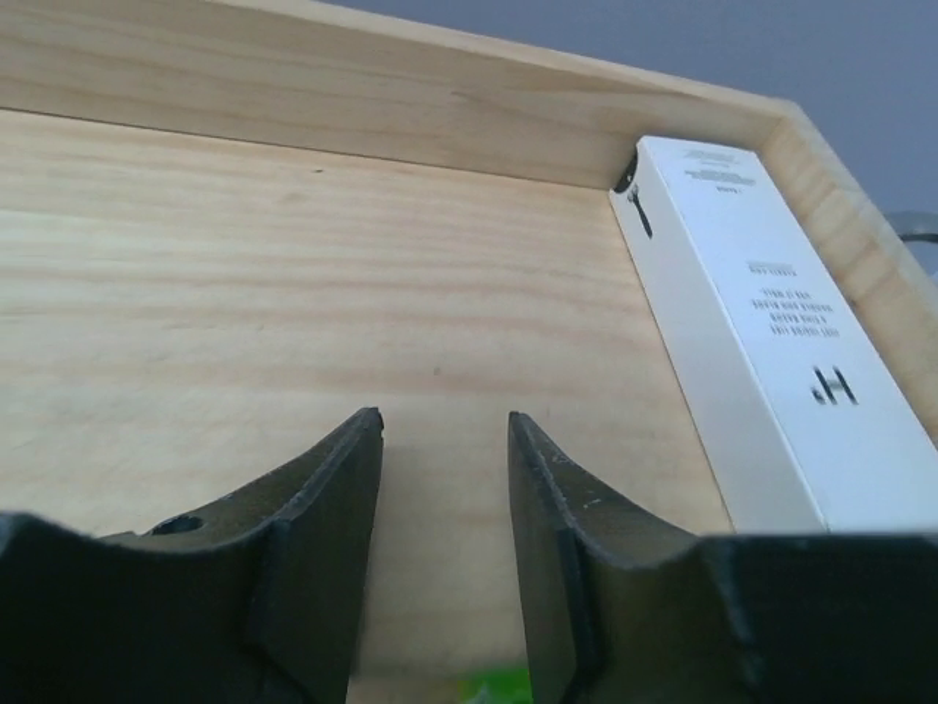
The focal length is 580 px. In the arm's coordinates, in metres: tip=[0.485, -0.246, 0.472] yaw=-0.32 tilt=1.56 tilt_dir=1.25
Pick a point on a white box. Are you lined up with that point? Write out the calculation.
White box: at (748, 323)
Where the gripper would land if it went straight down: (426, 461)
Offset right in the image ≈ 0.095 m
Offset up in the image ≈ 0.046 m
Image right, in the arm's axes = (cos(yaw), sin(yaw)) = (cos(-0.32), sin(-0.32)) = (0.949, -0.315)
Image up, in the arm's axes = (-sin(yaw), cos(yaw)) = (0.315, 0.949)
Move = offset right × image right + offset up × image up = 0.095 × (0.949, -0.315) + 0.046 × (0.315, 0.949) = (0.105, 0.014) m
Goal = tip + move = (0.485, -0.246) + (0.105, 0.014) = (0.590, -0.232) m
Length of the move = √(0.105² + 0.014²) = 0.106 m
Lined up (within 0.02 m)? 0.106 ≥ 0.02, so no
